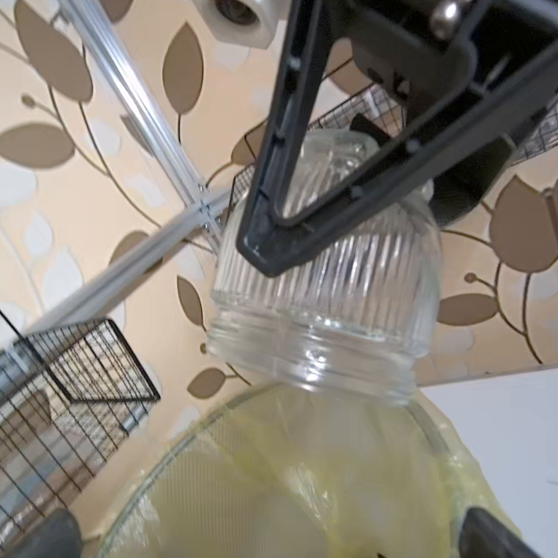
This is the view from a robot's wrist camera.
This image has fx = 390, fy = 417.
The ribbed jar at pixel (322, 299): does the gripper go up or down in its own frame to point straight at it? up
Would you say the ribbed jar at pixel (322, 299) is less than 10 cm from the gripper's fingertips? yes
